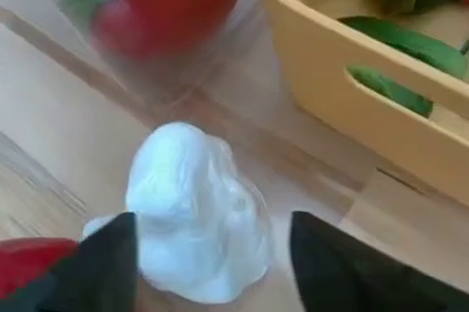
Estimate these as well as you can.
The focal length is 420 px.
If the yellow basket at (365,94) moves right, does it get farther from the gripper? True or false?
True.
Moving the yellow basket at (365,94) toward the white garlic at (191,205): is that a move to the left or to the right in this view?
Left.
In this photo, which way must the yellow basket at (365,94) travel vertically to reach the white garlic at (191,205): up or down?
Down.
